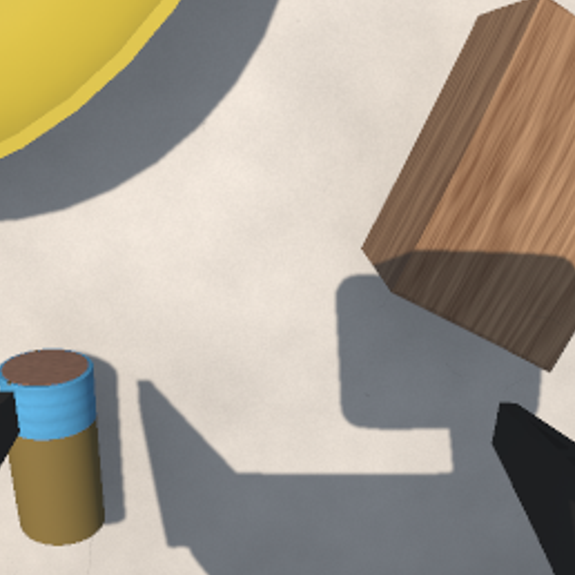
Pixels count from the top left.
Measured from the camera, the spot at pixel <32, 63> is 13.5 cm away.
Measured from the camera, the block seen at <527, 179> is 12.1 cm away.
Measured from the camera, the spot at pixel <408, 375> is 17.7 cm away.
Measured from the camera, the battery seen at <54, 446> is 15.1 cm away.
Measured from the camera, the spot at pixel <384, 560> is 19.6 cm away.
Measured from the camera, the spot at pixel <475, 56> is 13.8 cm away.
